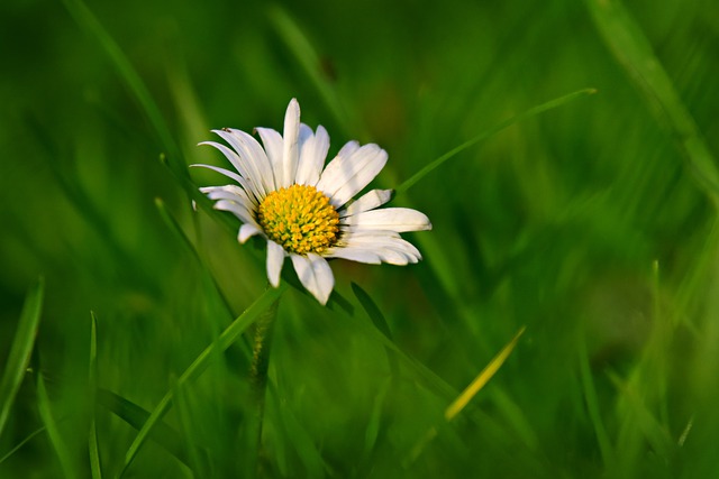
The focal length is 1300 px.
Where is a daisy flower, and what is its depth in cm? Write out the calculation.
Pixel: (311, 202)
Edges: (203, 141), (417, 260)
Apparent span = sqrt((417 - 203)^2 + (260 - 141)^2) = 245 px
Actual span ≈ 2.3 cm
Depth = focal length * actual span / apparent span = 1300 * 2.3 / 245 = 12.2 cm
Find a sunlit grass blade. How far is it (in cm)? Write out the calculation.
Pixel: (490, 134)
Edges: (396, 190), (593, 89)
Apparent span = sqrt((593 - 396)^2 + (190 - 89)^2) = 221 px
Actual span ≈ 2.1 cm
Depth = focal length * actual span / apparent span = 1300 * 2.1 / 221 = 12.4 cm
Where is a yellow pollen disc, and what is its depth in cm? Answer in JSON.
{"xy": [299, 219], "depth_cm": 11.8}
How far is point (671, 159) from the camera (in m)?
0.15
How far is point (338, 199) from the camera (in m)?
0.13
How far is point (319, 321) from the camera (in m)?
0.15
